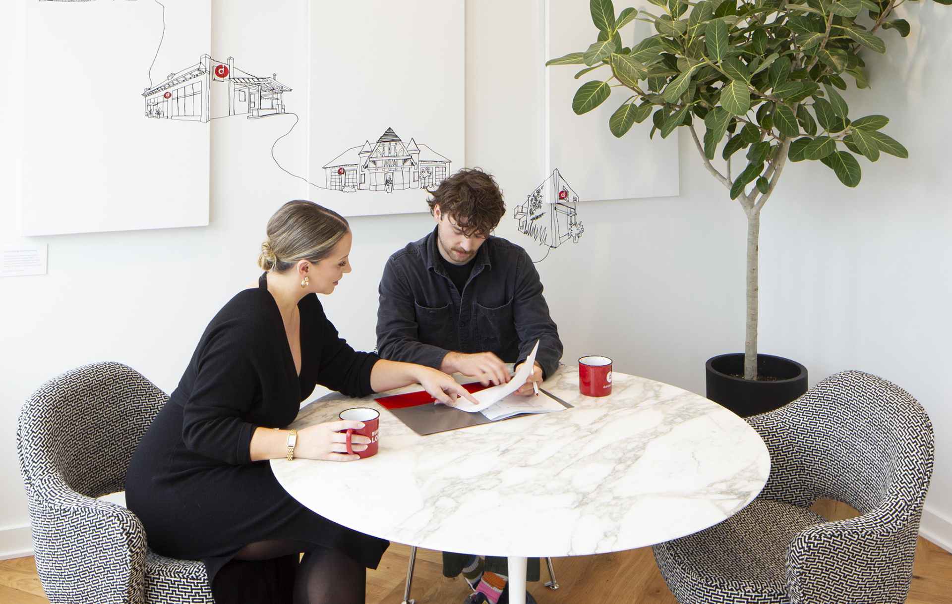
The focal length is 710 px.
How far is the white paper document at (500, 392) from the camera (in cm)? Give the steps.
Opposite edges: (451, 406), (538, 342)
True size: about 27.3 cm
Apparent size = sqrt((538 - 451)^2 + (406 - 342)^2) = 108 px
Depth = focal length * true size / apparent size = 710 * 27.3 / 108 = 179.5 cm
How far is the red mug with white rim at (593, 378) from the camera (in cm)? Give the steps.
Opposite edges: (595, 355), (595, 396)
True size: about 10.9 cm
Apparent size = 396 - 355 = 41 px
Depth = focal length * true size / apparent size = 710 * 10.9 / 41 = 188.8 cm
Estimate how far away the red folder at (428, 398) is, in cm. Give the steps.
Opposite edges: (379, 404), (487, 387)
True size: about 29.5 cm
Apparent size = sqrt((487 - 379)^2 + (404 - 387)^2) = 109 px
Depth = focal length * true size / apparent size = 710 * 29.5 / 109 = 192.2 cm
